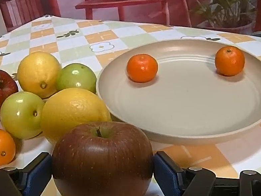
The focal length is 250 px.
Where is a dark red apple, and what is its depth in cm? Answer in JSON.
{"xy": [103, 166], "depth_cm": 11.9}
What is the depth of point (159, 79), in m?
0.29
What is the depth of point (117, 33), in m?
0.46
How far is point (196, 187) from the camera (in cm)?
8.0
